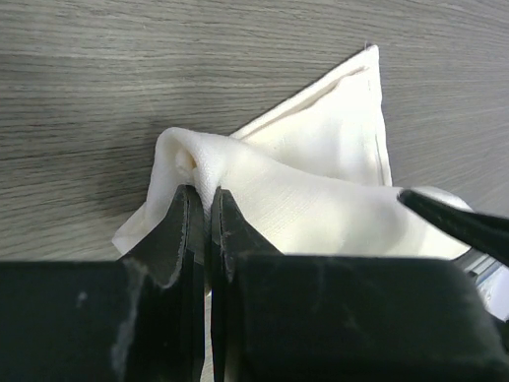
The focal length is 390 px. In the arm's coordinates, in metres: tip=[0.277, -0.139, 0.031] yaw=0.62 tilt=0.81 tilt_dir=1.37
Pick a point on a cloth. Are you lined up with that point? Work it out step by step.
Cloth: at (304, 170)
Going straight down, the gripper lands at: (177, 177)
Gap right in the picture ≈ 0.075 m
Gap up in the picture ≈ -0.014 m
Picture right, in the arm's axes = (cos(yaw), sin(yaw)) = (cos(0.62), sin(0.62)) = (0.814, 0.581)
Picture up, in the arm's axes = (-sin(yaw), cos(yaw)) = (-0.581, 0.814)
Move = gap right × picture right + gap up × picture up = 0.075 × (0.814, 0.581) + (-0.014) × (-0.581, 0.814) = (0.069, 0.032) m
Goal = tip + move = (0.277, -0.139) + (0.069, 0.032) = (0.346, -0.107) m
Length of the move = √(0.069² + 0.032²) = 0.076 m
Lined up (within 0.02 m)? 0.076 ≥ 0.02, so no
